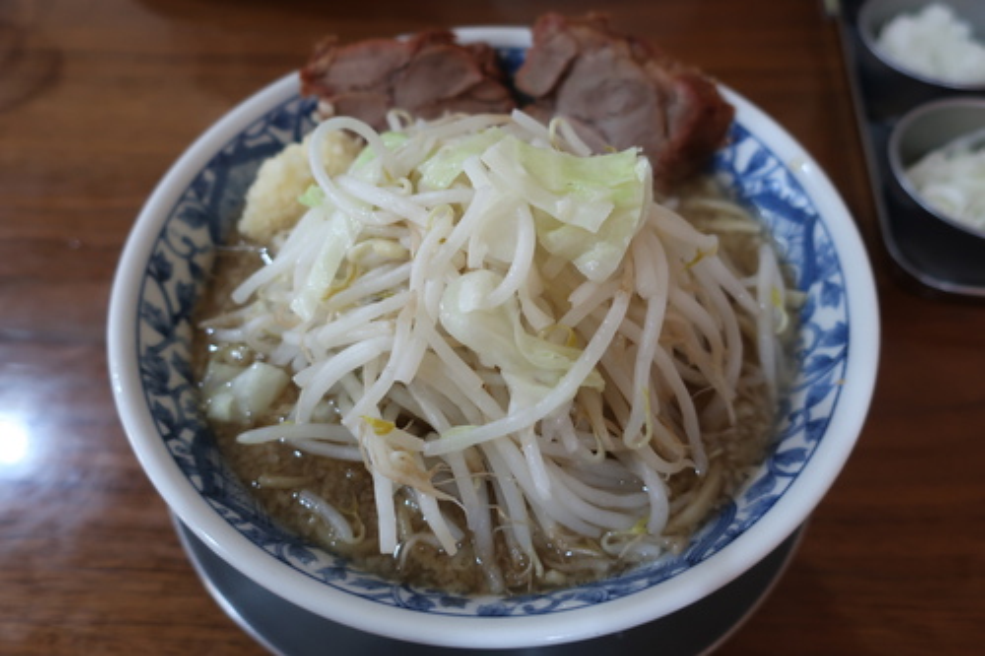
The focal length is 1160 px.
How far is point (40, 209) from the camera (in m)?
0.442
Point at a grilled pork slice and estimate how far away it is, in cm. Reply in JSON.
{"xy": [625, 95], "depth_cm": 38.3}
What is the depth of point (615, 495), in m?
0.314
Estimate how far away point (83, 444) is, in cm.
37.5
